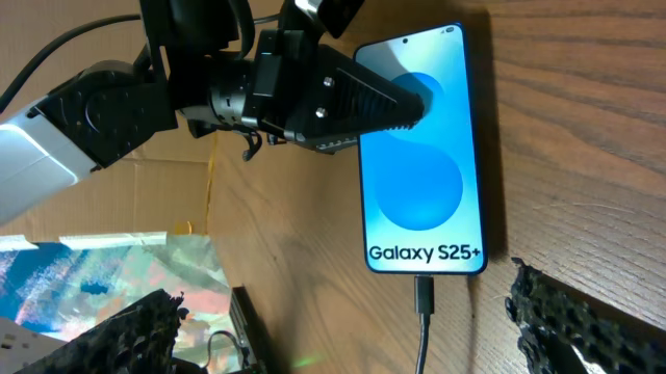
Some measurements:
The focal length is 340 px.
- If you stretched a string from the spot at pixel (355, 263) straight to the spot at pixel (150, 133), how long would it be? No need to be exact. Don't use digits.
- Twenty-one centimetres
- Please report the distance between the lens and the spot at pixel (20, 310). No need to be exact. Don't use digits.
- Eighty-one centimetres
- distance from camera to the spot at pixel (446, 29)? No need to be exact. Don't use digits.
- Twenty-one centimetres
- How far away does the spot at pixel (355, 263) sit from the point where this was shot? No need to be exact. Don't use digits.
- Thirty-three centimetres
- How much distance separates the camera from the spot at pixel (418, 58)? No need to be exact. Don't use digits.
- Twenty-two centimetres
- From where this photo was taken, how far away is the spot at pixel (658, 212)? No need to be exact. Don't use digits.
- Fourteen centimetres
